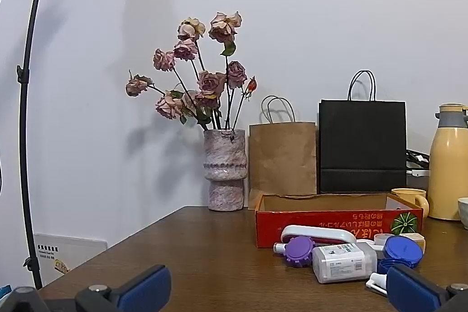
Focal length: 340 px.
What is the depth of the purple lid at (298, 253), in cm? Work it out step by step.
True size ≈ 5.4 cm
Opposite edges: (296, 267), (301, 235)
Apparent size = √((301 − 296)² + (267 − 235)²) = 32 px
Depth = focal length × true size / apparent size = 340 × 5.4 / 32 = 57.4 cm
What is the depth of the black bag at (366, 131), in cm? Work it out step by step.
True size ≈ 26.2 cm
Opposite edges: (317, 133), (406, 131)
Apparent size = √((406 − 317)² + (133 − 131)²) = 89 px
Depth = focal length × true size / apparent size = 340 × 26.2 / 89 = 100.1 cm
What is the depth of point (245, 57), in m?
1.05
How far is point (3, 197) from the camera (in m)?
1.18
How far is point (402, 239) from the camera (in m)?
0.55
